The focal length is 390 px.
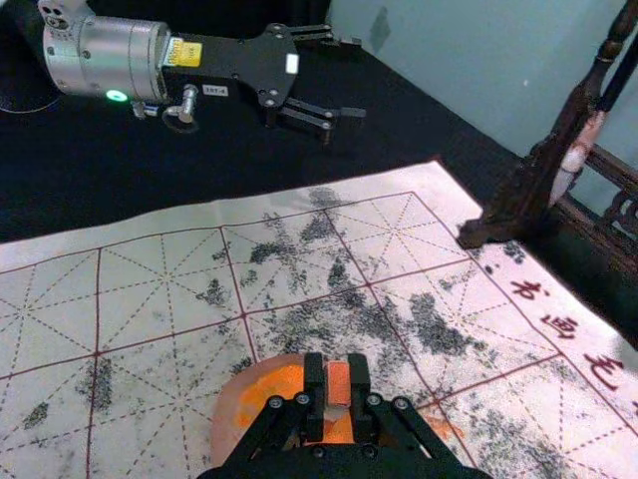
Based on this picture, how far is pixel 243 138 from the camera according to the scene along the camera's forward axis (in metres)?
0.468

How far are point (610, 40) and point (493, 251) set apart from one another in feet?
0.555

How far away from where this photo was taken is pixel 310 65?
2.166ft

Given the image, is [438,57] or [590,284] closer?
[590,284]

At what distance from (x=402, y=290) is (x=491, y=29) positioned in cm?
35.9

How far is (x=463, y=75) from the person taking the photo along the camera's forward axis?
0.520m

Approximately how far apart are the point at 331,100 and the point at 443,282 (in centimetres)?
34.8

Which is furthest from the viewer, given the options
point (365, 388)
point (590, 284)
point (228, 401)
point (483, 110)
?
point (483, 110)

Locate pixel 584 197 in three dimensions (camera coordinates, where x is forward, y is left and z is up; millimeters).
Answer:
(389, -268, 43)

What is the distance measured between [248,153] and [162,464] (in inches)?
12.62

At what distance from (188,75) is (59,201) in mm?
196

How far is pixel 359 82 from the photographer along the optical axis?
613 mm

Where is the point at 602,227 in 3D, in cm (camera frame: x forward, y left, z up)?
(26.9, -19.8, 0.9)

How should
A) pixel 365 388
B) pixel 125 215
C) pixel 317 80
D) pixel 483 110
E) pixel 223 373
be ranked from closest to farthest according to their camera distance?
1. pixel 365 388
2. pixel 223 373
3. pixel 125 215
4. pixel 483 110
5. pixel 317 80

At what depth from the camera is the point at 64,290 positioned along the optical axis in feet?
0.958

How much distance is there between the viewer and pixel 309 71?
2.098ft

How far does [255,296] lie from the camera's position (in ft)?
0.966

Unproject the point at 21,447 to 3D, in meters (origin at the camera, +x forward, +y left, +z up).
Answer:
(0.213, 0.161, -0.113)

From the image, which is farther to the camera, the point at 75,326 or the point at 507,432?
the point at 75,326

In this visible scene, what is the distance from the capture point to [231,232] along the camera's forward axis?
346mm

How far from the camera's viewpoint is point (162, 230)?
0.344 meters

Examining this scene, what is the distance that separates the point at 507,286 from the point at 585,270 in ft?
0.246

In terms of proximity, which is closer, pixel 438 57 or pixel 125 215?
pixel 125 215
